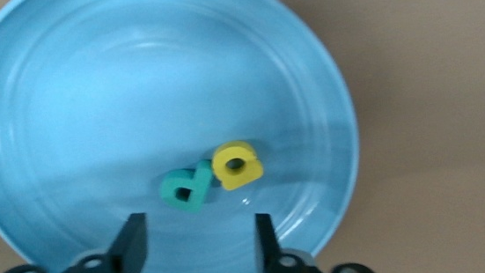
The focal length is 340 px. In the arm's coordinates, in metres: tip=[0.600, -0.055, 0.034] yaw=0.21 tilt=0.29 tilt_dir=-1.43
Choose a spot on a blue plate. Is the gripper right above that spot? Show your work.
Blue plate: at (42, 62)
Going straight down, the gripper lands at: (203, 195)
Error right in the picture ~ -0.078 m
Error up in the picture ~ 0.074 m
Picture right, in the arm's axes = (cos(yaw), sin(yaw)) = (cos(0.21), sin(0.21)) = (0.978, 0.208)
Picture up, in the arm's axes = (-sin(yaw), cos(yaw)) = (-0.208, 0.978)
Move = error right * picture right + error up * picture up = -0.078 * (0.978, 0.208) + 0.074 * (-0.208, 0.978) = (-0.092, 0.056) m
New position = tip + move = (0.600, -0.055) + (-0.092, 0.056) = (0.508, 0.001) m
Length of the move = sqrt((-0.092)**2 + 0.056**2) = 0.108 m
Lined up (within 0.02 m)? 0.108 >= 0.02, so no
